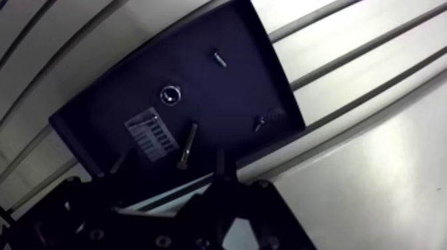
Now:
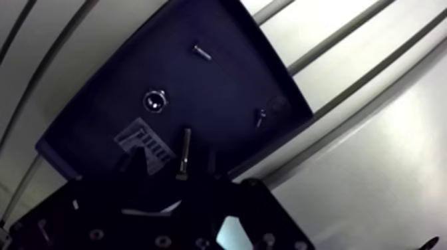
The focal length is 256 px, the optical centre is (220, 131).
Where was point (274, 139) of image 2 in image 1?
[268, 144]
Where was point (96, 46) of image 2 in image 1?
[124, 36]
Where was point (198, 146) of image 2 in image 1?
[200, 141]
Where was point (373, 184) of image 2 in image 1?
[350, 198]
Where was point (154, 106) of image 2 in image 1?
[169, 99]
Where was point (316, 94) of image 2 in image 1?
[311, 111]
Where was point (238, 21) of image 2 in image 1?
[255, 38]
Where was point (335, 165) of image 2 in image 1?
[318, 175]
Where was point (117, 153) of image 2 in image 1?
[125, 137]
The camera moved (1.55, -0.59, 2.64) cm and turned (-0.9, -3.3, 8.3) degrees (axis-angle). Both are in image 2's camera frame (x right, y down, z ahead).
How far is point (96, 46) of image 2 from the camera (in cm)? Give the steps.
In image 1: (124, 36)
Lens distortion: too large to triangulate
Estimated depth ≈ 18.0 cm
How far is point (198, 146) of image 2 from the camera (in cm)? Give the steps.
In image 1: (200, 141)
Lens distortion: small
Corrected for the turn = (200, 141) rotated by (0.9, 3.3, -8.3) degrees = (216, 139)
Parallax in x = 216 - 198 = 18 px
Pixels from centre = 216 - 220 = -4 px
Depth = (focal length × move right - pixels from centre × move ahead) / parallax = (256 × 1.55 - (-4) × 2.64) / 18 = (396.8 - (-10.56)) / 18 = 407.36 / 18 = 22.6 cm
